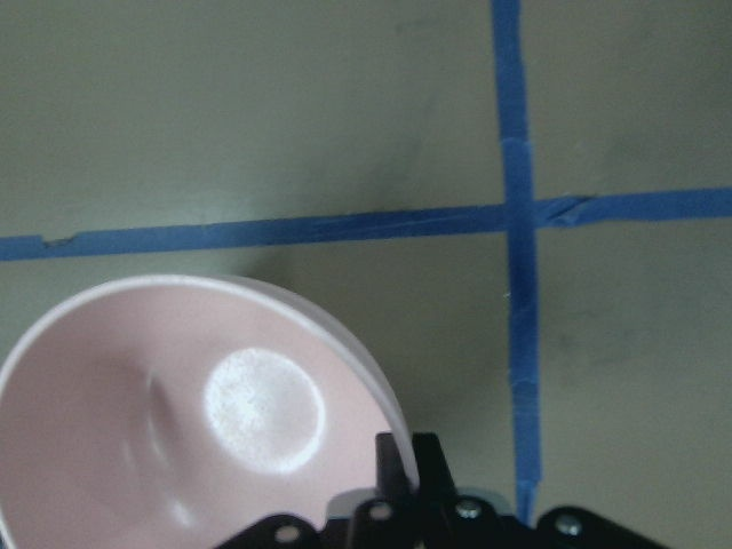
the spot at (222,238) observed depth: 20.3 centimeters
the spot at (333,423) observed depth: 17.6 centimeters
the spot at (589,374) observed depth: 18.9 centimeters
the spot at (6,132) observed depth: 21.1 centimeters
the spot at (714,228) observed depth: 17.6 centimeters
